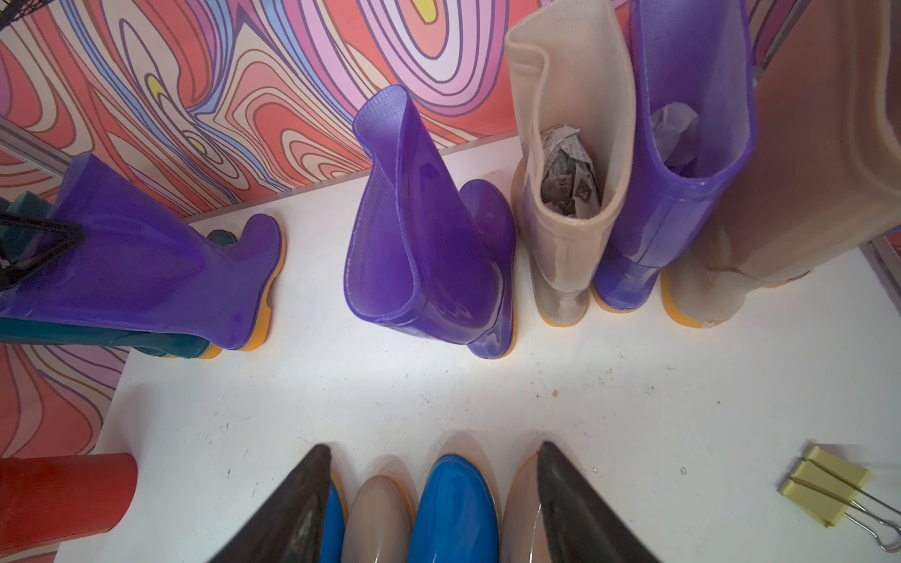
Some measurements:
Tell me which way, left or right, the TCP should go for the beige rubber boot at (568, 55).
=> right
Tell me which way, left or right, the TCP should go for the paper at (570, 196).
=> right
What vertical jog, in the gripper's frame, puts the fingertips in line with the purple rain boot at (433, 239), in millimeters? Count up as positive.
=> 23
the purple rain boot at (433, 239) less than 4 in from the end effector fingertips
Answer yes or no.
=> No.
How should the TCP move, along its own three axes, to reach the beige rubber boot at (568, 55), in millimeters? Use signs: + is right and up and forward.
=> [89, 120, 196]
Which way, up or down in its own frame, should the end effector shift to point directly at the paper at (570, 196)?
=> up
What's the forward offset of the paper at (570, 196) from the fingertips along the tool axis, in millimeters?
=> 187
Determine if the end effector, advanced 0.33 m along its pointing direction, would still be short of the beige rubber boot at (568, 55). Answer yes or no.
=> No.
